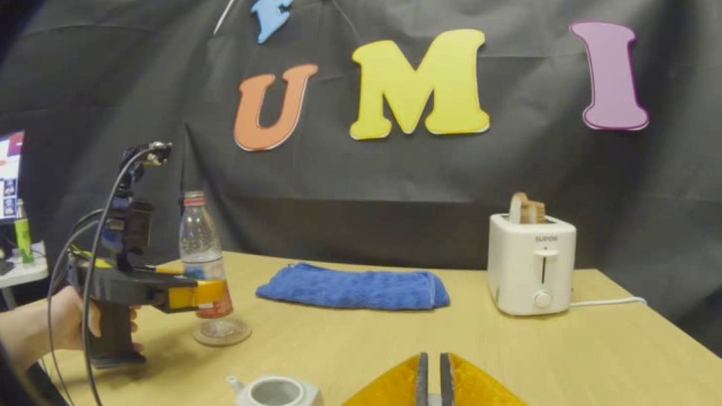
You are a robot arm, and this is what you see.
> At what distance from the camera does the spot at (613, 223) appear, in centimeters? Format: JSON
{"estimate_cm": 57.4}
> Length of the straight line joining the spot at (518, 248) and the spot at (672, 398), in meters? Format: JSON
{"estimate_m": 0.338}
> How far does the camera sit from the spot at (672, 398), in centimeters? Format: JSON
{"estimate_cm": 14.6}
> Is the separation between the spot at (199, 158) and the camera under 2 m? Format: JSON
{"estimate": true}
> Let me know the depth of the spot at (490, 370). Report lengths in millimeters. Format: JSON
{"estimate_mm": 303}
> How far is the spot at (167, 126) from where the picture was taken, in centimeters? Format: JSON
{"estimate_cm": 131.0}
